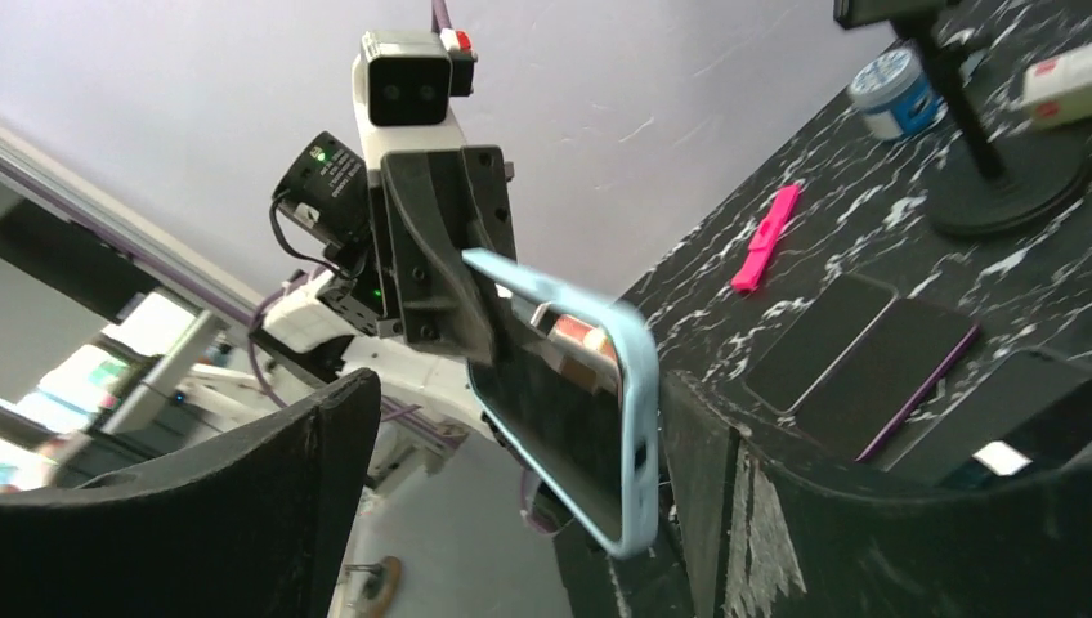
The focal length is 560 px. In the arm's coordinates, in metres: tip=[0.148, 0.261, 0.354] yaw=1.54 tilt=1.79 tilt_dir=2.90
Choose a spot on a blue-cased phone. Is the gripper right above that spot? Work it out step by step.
Blue-cased phone: pixel (593, 457)
Where the gripper would land: (609, 455)
Offset right in the picture ≈ -0.009 m
Offset up in the picture ≈ 0.009 m
Picture right, in the arm's axes = (cos(yaw), sin(yaw)) = (cos(1.54), sin(1.54)) = (0.031, 1.000)
Picture up, in the arm's axes = (-sin(yaw), cos(yaw)) = (-1.000, 0.031)
Move = offset right × picture right + offset up × picture up = -0.009 × (0.031, 1.000) + 0.009 × (-1.000, 0.031) = (-0.009, -0.009) m
Goal = tip + move = (0.148, 0.261) + (-0.009, -0.009) = (0.139, 0.252) m
Distance to move = √((-0.009)² + (-0.009)²) = 0.013 m
Lined up (within 0.02 m)? 0.013 < 0.02, so yes
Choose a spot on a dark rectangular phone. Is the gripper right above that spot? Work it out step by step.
Dark rectangular phone: pixel (1010, 431)
Where the gripper would land: (609, 455)
Offset right in the picture ≈ 0.118 m
Offset up in the picture ≈ 0.135 m
Picture right, in the arm's axes = (cos(yaw), sin(yaw)) = (cos(1.54), sin(1.54)) = (0.031, 1.000)
Picture up, in the arm's axes = (-sin(yaw), cos(yaw)) = (-1.000, 0.031)
Move = offset right × picture right + offset up × picture up = 0.118 × (0.031, 1.000) + 0.135 × (-1.000, 0.031) = (-0.131, 0.122) m
Goal = tip + move = (0.148, 0.261) + (-0.131, 0.122) = (0.017, 0.383) m
Distance to move = √((-0.131)² + 0.122²) = 0.179 m
Lined up (within 0.02 m)? 0.179 ≥ 0.02, so no
